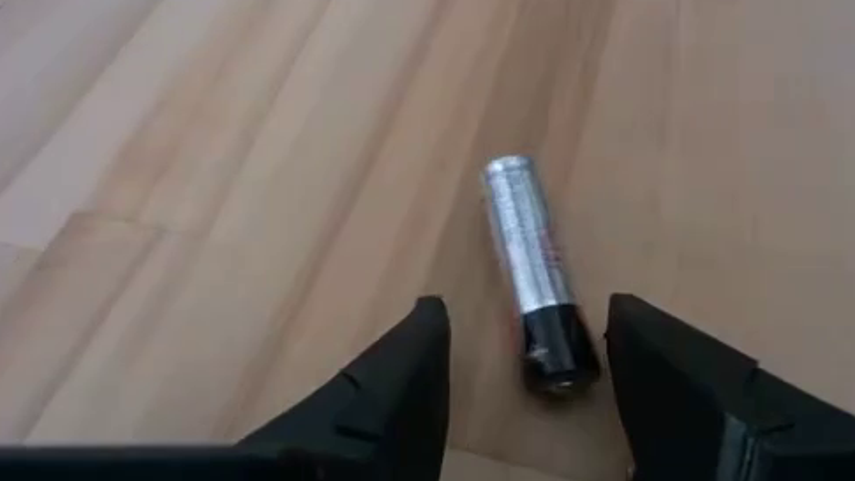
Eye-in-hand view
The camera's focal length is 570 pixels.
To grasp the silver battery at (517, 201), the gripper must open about 1.1 centimetres.
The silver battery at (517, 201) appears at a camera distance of 12.3 centimetres.
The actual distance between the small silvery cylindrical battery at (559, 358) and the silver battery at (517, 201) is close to 3.5 centimetres.
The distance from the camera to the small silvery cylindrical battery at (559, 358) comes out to 10.5 centimetres.
